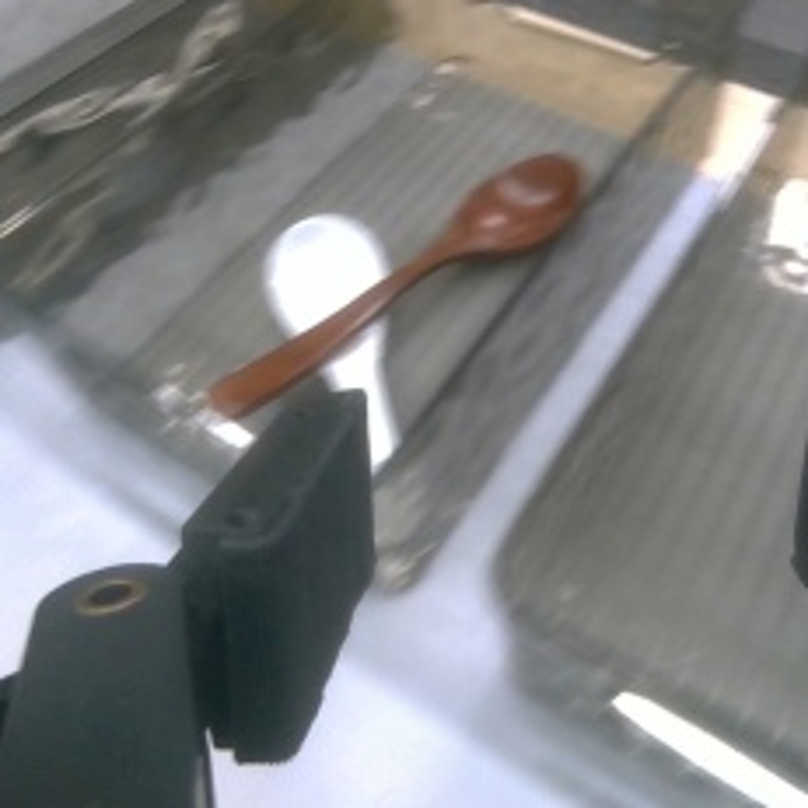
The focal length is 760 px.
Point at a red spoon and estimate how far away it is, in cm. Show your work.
Pixel: (515, 208)
Edges: (207, 395), (579, 172)
Span in the image = √((579 − 207)² + (395 − 172)²) = 434 px
True span ≈ 17.3 cm
Distance from the camera = focal length × true span ÷ span in the image = 760 × 17.3 ÷ 434 = 30.3 cm
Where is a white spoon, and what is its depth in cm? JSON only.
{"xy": [334, 288], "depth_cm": 29.1}
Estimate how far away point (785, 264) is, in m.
0.319
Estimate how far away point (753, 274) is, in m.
0.316
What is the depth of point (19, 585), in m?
0.249
